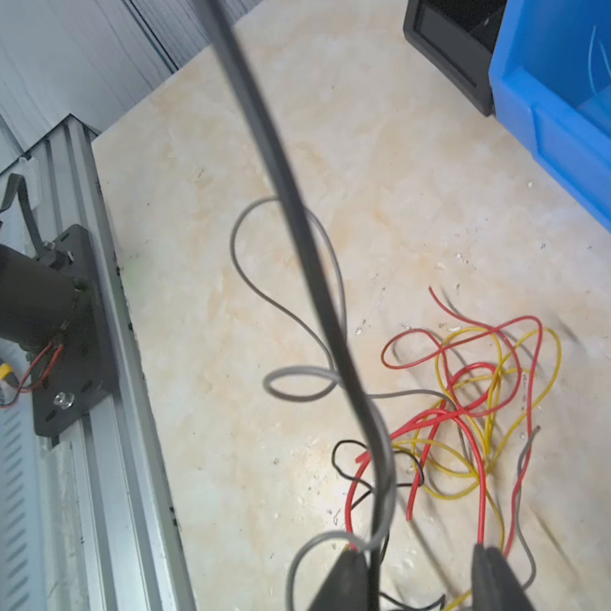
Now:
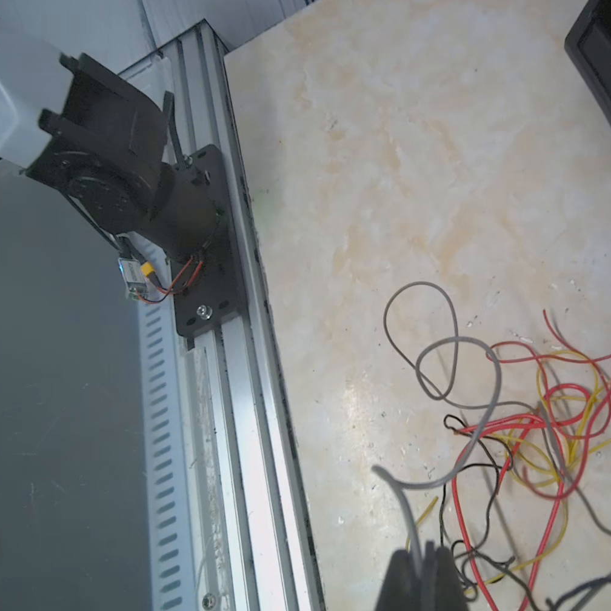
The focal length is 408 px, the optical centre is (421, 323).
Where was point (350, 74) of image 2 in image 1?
[214, 123]
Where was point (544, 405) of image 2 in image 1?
[448, 395]
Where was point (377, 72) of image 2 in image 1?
[240, 114]
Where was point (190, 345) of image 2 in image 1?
[52, 444]
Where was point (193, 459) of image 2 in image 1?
[54, 583]
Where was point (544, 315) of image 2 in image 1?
[435, 298]
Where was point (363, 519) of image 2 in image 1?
[263, 601]
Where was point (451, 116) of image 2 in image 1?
[315, 132]
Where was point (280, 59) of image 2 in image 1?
[146, 129]
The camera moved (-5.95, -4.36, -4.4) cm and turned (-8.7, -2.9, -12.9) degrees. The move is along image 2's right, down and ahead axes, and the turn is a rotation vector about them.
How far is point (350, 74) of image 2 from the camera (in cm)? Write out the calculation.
In image 1: (214, 123)
Lens distortion: small, but non-square pixels can throw off triangulation
Depth ≈ 42.7 cm
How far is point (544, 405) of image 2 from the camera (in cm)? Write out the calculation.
In image 1: (448, 395)
Lens distortion: small, but non-square pixels can throw off triangulation
Depth ≈ 27.6 cm
